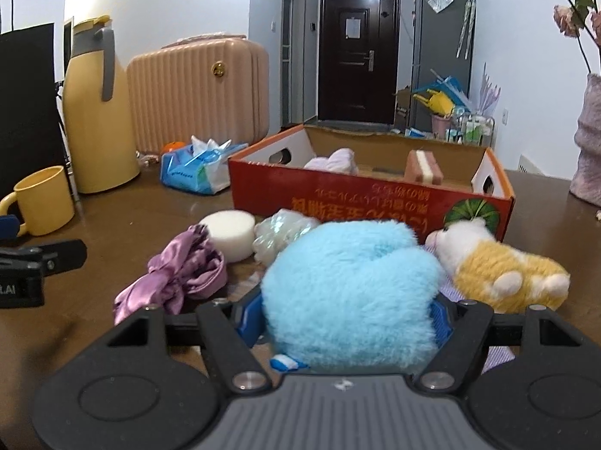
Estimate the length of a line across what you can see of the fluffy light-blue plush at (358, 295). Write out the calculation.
True size ≈ 6.6 cm
Edge pixels: (261, 293), (435, 297)
Apparent size = √((435 - 261)² + (297 - 293)²) = 174 px
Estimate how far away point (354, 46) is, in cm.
427.1
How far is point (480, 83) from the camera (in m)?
2.278
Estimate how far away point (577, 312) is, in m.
0.236
